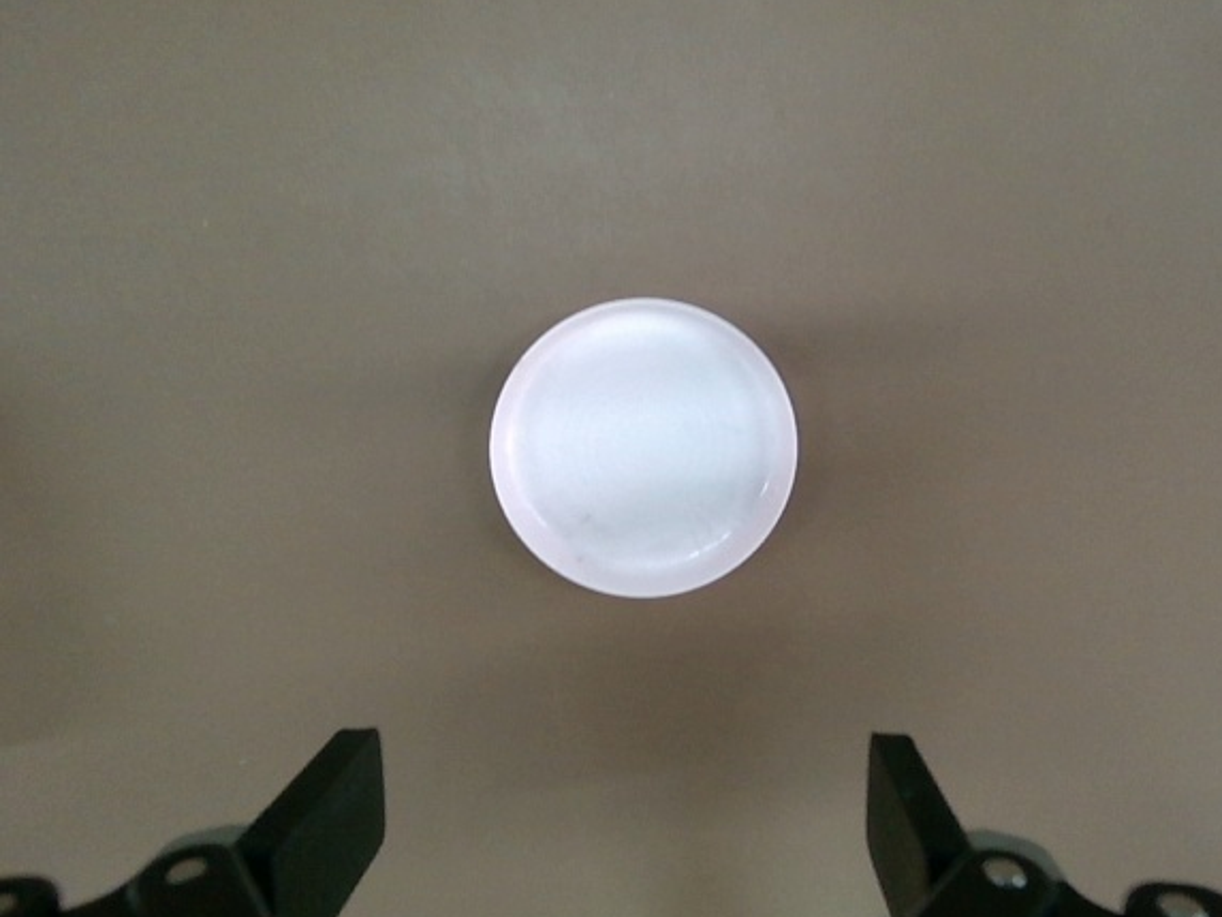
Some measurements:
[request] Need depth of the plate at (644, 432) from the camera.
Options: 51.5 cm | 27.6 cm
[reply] 51.5 cm
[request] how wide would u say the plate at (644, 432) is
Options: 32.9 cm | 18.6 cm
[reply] 18.6 cm
